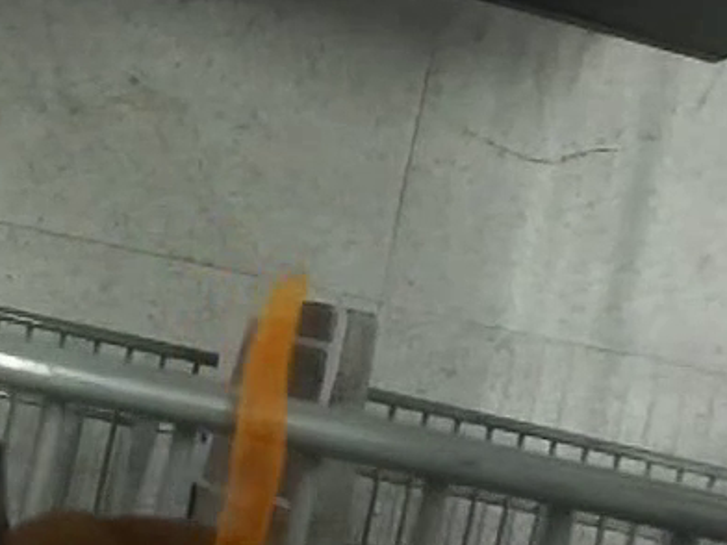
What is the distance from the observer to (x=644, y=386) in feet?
3.294

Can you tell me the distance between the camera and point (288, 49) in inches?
37.73

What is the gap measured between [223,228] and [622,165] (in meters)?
0.286

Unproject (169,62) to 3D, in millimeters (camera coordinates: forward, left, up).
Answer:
(940, 135, 146)

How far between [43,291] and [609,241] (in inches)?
15.71

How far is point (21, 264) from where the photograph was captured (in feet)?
2.992

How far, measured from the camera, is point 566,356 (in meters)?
0.993

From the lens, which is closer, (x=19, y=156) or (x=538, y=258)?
(x=19, y=156)

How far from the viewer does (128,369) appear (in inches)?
8.10

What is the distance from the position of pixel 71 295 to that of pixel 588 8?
1.261 feet

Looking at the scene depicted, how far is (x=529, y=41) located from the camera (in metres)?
0.996

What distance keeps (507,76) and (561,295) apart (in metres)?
0.158

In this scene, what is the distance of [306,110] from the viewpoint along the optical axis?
3.149 feet

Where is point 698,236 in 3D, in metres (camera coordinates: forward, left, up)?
(1.017, -0.231, 0.024)

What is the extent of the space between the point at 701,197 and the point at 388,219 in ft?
0.736

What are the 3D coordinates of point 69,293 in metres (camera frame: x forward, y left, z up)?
(0.918, 0.202, -0.014)

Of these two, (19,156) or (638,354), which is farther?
(638,354)

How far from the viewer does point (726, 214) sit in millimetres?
1022

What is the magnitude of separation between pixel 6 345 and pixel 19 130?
29.37 inches

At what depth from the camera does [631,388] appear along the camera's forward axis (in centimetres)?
100.2
